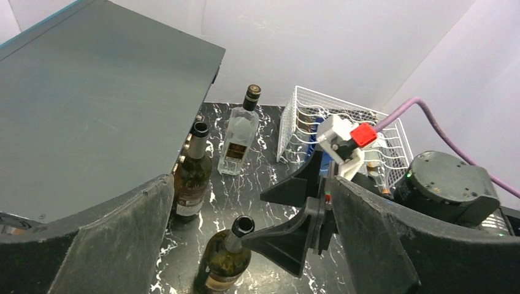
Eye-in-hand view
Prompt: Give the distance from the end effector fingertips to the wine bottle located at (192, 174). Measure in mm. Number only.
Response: 353

